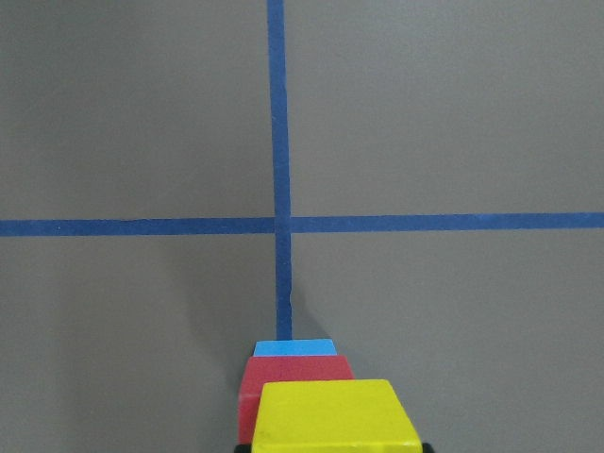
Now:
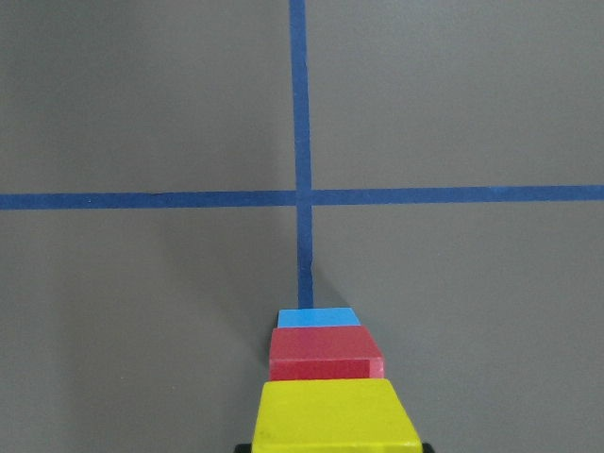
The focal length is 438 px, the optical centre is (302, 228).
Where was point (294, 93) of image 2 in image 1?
[273, 117]
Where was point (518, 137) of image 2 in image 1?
[505, 163]
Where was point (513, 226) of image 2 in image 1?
[500, 255]
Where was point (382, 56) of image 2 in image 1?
[364, 79]
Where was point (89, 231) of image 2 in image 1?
[58, 259]
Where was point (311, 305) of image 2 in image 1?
[290, 336]
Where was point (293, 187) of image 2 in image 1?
[272, 214]
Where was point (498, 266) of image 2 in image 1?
[484, 296]
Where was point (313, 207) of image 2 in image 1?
[292, 234]
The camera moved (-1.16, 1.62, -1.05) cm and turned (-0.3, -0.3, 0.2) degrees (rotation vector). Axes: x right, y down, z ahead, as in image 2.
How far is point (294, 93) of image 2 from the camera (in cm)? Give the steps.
Match in image 1: (273, 117)
Lens distortion: small
With the camera's turn undone = (273, 117) rotated by (0.3, 0.3, -0.2) degrees = (275, 115)
Disparity in y = 115 - 93 = 22 px
Pixels from centre = 115 - 228 = -113 px
Depth = (focal length * move down - pixels from centre * move ahead) / disparity = (438 * 1.62 - (-113) * (-1.05)) / 22 = (709.56 - 118.65) / 22 = 590.91 / 22 = 26.9 cm
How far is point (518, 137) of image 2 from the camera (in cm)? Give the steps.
Match in image 1: (505, 163)
Lens distortion: small
With the camera's turn undone = (505, 163) rotated by (0.3, 0.3, -0.2) degrees = (508, 160)
Disparity in y = 160 - 137 = 23 px
Pixels from centre = 160 - 228 = -68 px
Depth = (focal length * move down - pixels from centre * move ahead) / disparity = (438 * 1.62 - (-68) * (-1.05)) / 23 = (709.56 - 71.4) / 23 = 638.16 / 23 = 27.7 cm
